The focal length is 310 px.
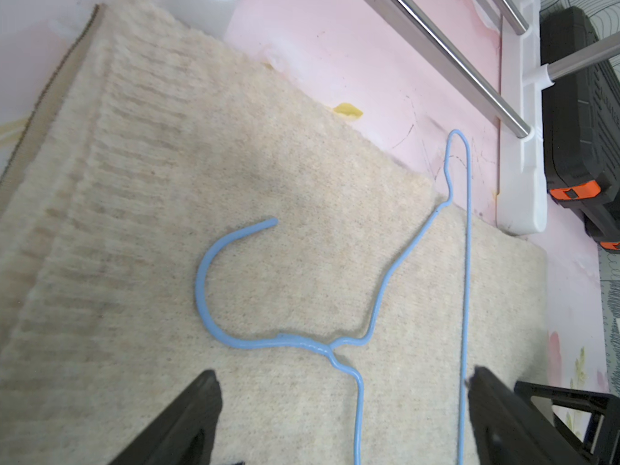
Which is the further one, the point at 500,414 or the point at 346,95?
the point at 346,95

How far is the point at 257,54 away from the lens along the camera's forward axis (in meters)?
0.21

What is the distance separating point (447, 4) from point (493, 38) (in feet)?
0.37

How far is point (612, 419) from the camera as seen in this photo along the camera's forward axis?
212mm

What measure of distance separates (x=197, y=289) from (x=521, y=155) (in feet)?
1.24

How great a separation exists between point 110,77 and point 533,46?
18.93 inches

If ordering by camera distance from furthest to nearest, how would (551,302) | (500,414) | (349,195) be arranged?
(551,302)
(349,195)
(500,414)

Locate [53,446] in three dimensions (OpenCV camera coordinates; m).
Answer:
(-0.084, 0.066, 0.117)

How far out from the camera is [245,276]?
158 millimetres

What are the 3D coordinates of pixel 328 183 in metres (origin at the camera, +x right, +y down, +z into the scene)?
(0.012, -0.029, 0.188)

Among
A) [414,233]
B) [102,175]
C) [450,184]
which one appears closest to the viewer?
[102,175]

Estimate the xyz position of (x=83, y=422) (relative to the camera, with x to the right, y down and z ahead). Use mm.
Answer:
(-78, 62, 121)

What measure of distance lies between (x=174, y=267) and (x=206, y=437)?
2.74 inches

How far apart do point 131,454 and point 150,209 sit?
3.63 inches

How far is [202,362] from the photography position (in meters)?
0.14

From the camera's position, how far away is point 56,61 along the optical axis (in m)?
0.15

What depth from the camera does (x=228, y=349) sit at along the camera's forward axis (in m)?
0.15

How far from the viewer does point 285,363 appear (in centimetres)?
16.3

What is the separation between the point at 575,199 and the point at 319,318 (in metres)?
0.46

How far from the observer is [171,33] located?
0.473 ft

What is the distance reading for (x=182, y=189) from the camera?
148 mm

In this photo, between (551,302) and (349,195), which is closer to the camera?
(349,195)
